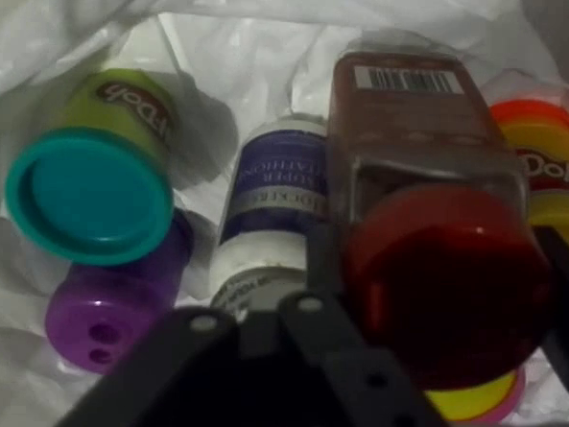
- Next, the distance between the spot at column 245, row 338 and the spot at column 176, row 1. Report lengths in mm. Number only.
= 101
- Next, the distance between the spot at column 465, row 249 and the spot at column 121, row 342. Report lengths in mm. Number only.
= 155
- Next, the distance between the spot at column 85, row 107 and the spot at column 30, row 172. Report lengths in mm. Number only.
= 26
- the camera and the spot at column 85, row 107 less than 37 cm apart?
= yep
